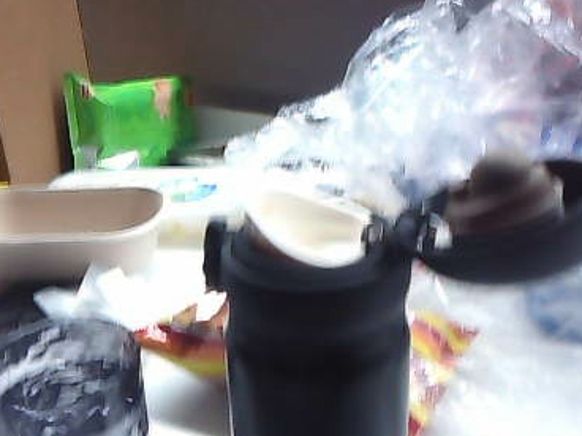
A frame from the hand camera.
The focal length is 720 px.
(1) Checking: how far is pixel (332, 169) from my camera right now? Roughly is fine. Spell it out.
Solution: Sixty-two centimetres
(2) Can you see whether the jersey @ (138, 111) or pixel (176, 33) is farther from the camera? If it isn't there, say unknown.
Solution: unknown
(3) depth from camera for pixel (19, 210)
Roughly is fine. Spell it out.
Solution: Sixty-seven centimetres
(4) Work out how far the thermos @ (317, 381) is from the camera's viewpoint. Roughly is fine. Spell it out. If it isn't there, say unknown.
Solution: Twenty-two centimetres
